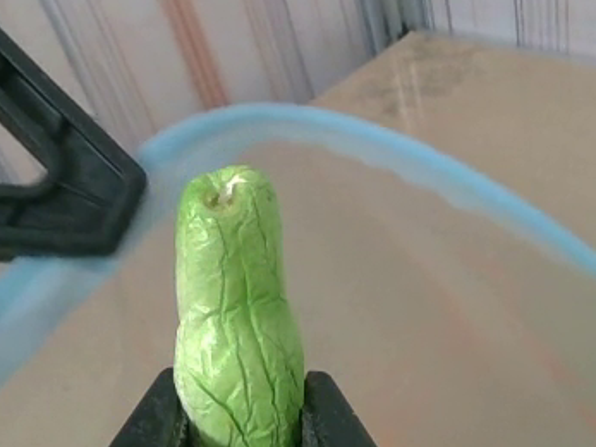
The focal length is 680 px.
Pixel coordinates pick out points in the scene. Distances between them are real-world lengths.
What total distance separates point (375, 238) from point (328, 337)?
0.318 feet

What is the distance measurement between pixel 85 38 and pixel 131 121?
0.309ft

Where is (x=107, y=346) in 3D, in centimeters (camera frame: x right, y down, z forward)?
(-14.2, 9.1, 50.1)

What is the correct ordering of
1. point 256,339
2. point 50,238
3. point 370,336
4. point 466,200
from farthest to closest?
point 466,200, point 370,336, point 50,238, point 256,339

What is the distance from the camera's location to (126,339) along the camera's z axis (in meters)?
0.502

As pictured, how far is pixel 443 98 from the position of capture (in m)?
0.638

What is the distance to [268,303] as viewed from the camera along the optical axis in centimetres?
8.1

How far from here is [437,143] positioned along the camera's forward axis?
1.936 ft

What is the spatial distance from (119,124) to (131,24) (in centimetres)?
9.6

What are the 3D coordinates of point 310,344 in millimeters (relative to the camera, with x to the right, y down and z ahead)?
(7, 79, 455)

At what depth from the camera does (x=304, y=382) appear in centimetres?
8.8

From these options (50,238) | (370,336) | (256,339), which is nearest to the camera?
(256,339)

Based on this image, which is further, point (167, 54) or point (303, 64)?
point (303, 64)

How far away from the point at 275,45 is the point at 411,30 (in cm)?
17.6

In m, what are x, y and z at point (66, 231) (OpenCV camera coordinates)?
(-0.036, 0.001, 0.102)

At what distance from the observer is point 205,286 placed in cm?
7.9

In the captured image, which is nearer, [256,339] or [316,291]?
[256,339]

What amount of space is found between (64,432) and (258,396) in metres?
0.418

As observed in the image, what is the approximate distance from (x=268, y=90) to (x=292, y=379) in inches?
26.81

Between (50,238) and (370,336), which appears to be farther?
(370,336)

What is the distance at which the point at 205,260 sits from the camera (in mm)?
79

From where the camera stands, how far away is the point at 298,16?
0.729 meters

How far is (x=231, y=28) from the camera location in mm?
682
